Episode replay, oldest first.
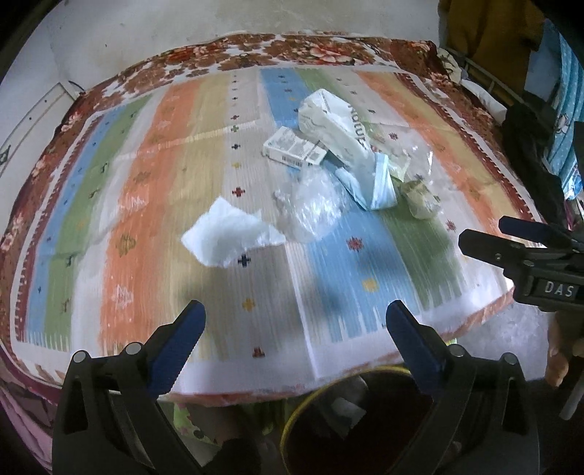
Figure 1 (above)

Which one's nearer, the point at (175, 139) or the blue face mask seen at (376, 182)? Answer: blue face mask seen at (376, 182)
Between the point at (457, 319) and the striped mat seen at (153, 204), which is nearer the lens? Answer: point at (457, 319)
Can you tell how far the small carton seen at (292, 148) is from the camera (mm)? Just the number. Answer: 347
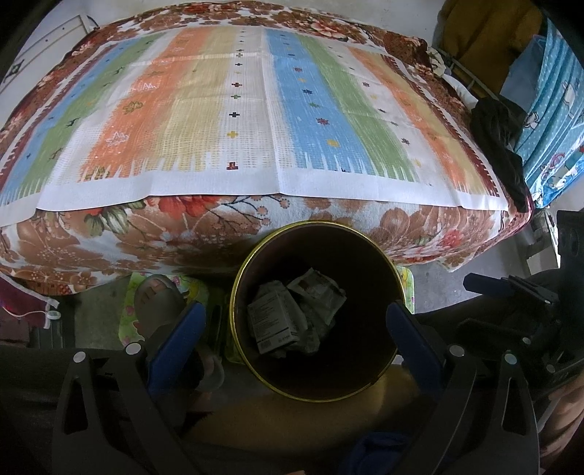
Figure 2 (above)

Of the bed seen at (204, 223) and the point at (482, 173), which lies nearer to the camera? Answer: bed seen at (204, 223)
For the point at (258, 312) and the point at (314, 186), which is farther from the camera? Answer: point at (258, 312)
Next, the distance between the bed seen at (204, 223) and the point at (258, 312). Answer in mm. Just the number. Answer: 205
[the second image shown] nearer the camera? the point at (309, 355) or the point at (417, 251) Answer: point at (309, 355)
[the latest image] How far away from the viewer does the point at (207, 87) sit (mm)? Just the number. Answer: 322
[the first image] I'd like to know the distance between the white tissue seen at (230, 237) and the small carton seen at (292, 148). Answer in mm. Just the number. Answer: 183
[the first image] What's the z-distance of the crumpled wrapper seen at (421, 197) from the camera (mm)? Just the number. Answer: 305
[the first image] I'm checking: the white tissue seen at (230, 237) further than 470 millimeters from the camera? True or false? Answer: false
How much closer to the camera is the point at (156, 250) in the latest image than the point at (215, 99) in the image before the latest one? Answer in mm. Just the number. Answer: 208
